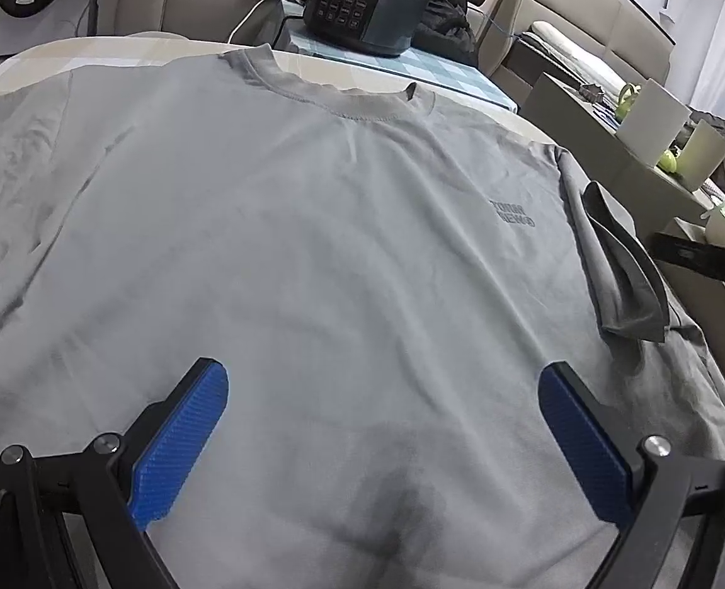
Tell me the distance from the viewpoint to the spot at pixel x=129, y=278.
about 17 cm

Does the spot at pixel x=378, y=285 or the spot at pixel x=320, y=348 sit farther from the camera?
the spot at pixel x=378, y=285

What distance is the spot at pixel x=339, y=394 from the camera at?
about 17 cm

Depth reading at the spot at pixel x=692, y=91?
about 208 cm

